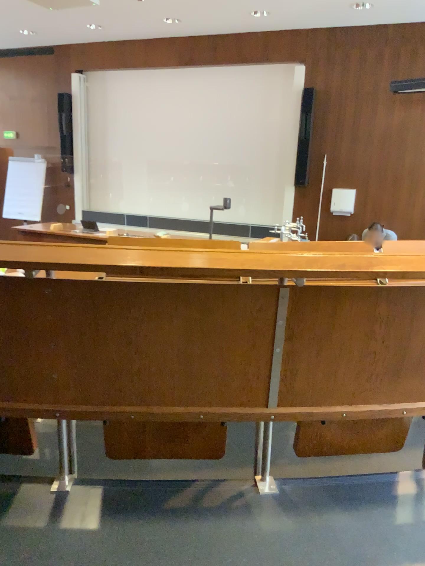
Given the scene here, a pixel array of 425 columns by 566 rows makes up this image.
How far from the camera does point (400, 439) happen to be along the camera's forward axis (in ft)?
5.84

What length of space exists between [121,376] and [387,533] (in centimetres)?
89

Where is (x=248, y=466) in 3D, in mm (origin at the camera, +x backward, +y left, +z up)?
(-1952, -150, -783)

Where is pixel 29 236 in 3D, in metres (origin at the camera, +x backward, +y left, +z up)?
(-1.25, 0.48, 0.11)

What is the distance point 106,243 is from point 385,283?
73 centimetres

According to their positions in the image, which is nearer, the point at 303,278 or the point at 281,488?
the point at 303,278

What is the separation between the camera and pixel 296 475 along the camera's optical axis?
1.70 metres

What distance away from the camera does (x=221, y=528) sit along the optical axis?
1.35 m

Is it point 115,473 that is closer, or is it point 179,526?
point 179,526

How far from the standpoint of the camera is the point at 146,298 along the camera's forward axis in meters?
1.33

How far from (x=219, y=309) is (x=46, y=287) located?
487 millimetres

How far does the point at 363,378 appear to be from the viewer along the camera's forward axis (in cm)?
148

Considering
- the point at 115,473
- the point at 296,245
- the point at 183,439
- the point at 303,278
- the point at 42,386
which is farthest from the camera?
the point at 115,473

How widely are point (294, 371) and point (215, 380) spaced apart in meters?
0.24

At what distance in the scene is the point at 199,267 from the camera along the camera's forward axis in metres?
1.18

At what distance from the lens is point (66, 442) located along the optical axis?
5.41 feet

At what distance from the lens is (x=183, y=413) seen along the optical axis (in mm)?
1445

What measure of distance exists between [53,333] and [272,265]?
0.66 meters

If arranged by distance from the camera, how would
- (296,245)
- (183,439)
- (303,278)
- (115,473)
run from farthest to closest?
(115,473), (183,439), (296,245), (303,278)

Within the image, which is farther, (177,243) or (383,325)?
(383,325)

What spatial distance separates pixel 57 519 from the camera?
1.35 metres

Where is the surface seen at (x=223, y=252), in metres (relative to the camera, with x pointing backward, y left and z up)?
(-1.23, -0.03, 0.06)

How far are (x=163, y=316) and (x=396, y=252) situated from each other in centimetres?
68
